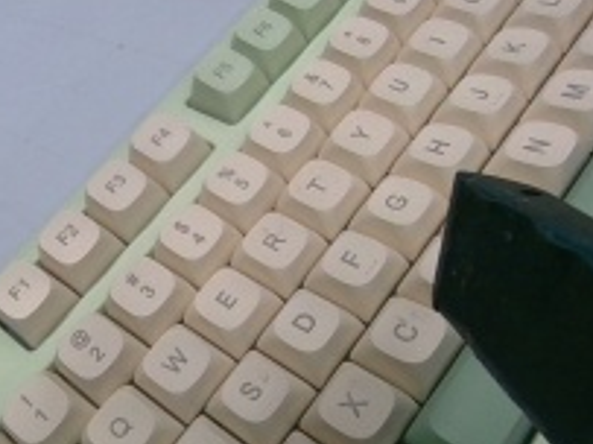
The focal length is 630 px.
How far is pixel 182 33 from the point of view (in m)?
0.266

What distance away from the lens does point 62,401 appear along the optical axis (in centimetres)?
13.5

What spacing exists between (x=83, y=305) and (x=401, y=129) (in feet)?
0.310

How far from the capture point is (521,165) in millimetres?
158

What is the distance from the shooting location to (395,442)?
0.426 feet

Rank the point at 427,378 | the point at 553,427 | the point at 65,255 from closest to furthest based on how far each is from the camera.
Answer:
1. the point at 553,427
2. the point at 427,378
3. the point at 65,255

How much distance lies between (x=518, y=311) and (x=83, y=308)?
0.106 metres

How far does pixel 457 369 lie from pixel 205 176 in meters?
0.076

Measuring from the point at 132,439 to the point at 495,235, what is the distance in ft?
0.277

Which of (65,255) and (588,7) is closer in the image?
(65,255)

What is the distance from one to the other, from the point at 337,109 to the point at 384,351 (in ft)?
0.235

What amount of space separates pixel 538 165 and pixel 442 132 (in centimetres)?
2.3

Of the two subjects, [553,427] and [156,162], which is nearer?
[553,427]

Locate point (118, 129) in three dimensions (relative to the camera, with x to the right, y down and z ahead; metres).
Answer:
(-0.069, -0.036, 0.238)

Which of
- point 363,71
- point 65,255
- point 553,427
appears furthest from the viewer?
point 363,71

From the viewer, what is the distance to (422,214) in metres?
0.154

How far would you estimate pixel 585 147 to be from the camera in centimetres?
16.2

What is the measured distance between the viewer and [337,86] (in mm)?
179

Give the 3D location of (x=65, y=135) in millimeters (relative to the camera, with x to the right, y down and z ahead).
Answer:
(-92, -35, 242)

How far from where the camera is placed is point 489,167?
16.3 cm

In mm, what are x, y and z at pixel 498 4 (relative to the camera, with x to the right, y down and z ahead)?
(54, -60, 191)

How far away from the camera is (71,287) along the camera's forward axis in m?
0.158

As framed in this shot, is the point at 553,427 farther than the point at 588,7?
No
